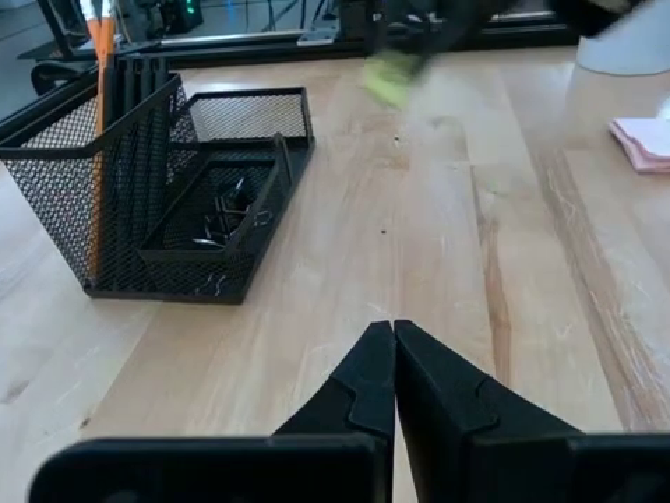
Report the depth value at the spot at (524, 95).
[A] 6.7 centimetres [B] 43.4 centimetres [C] 23.3 centimetres [D] 12.5 centimetres
=> B
How far from the camera would you say the spot at (162, 144) is?
[A] 13.1 centimetres [B] 27.1 centimetres
=> B
What is the true 3D distance from the spot at (524, 95) to the spot at (438, 249)?
[A] 13.5 centimetres [B] 25.2 centimetres
=> B
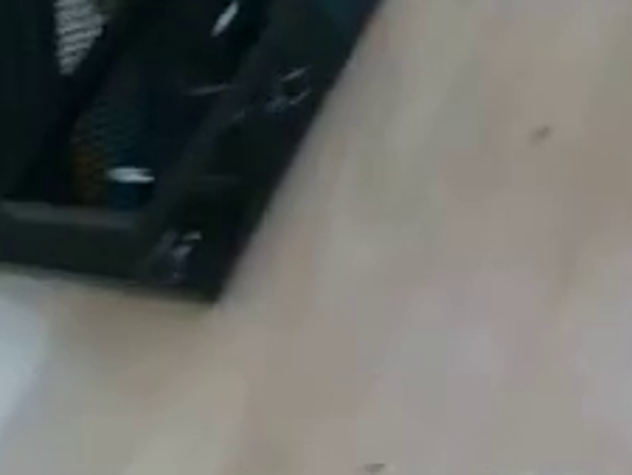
Report the depth value at the spot at (624, 111).
[A] 37.1 centimetres [B] 24.4 centimetres
=> B
How far from the camera would you say the spot at (433, 386) is?
[A] 21.2 centimetres [B] 45.3 centimetres
=> A
What is the true 3D distance from the spot at (624, 111) to the spot at (551, 234)?
[A] 8.8 centimetres [B] 12.3 centimetres [C] 6.3 centimetres [D] 4.5 centimetres
=> D
